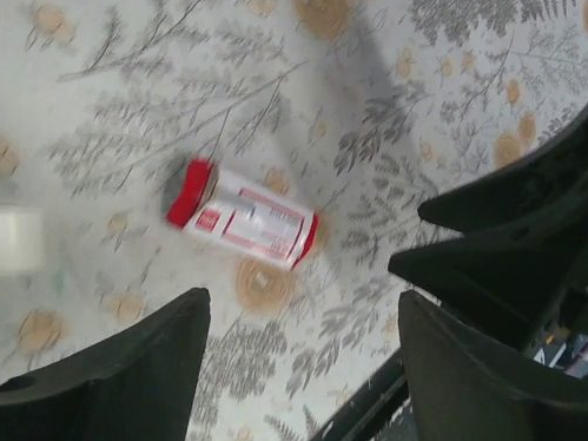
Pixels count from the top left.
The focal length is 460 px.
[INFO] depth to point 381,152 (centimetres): 31.5
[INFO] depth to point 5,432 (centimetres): 5.2
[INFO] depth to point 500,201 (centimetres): 25.7
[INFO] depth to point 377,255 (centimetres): 31.7
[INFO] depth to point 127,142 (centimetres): 22.4
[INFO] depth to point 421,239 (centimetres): 34.0
